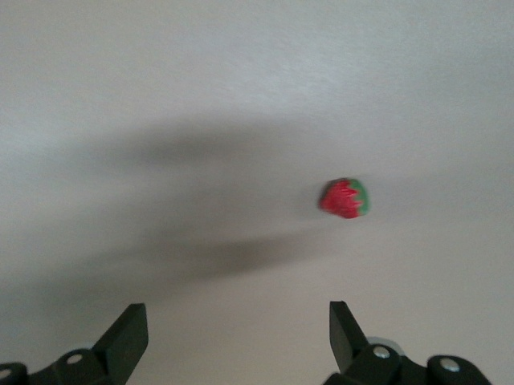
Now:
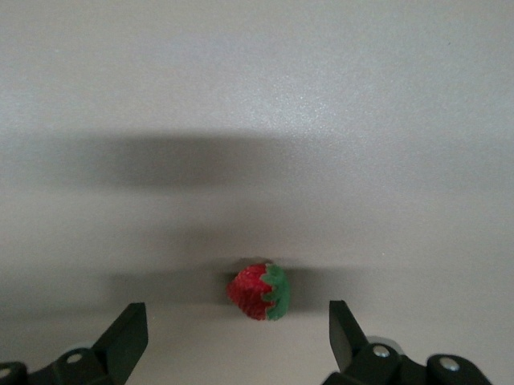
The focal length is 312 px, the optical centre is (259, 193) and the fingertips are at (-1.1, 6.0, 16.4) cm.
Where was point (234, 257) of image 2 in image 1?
[323, 181]
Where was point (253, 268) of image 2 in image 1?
[341, 183]
